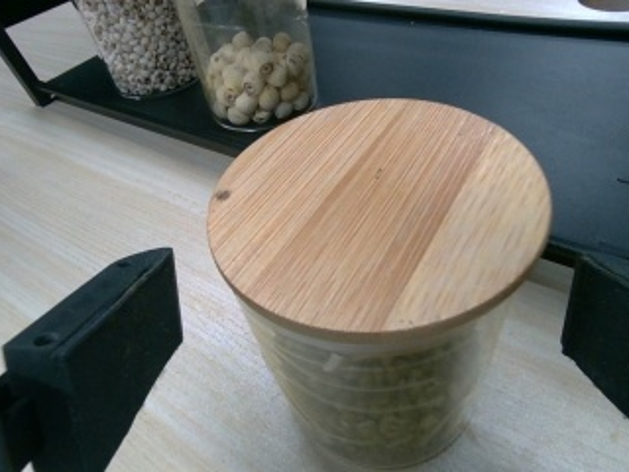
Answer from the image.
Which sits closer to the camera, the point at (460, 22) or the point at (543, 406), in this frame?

the point at (543, 406)

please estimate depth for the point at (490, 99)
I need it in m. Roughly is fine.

around 0.27 metres

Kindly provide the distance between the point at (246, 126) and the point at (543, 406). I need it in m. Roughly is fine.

around 0.20 metres

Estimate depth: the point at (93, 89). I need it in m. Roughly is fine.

around 0.34 metres

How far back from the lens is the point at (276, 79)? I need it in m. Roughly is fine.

around 0.23 metres

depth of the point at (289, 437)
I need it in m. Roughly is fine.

around 0.15 metres

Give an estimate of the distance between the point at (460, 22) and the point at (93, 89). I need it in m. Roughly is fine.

around 0.30 metres

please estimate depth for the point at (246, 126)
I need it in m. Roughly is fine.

around 0.26 metres

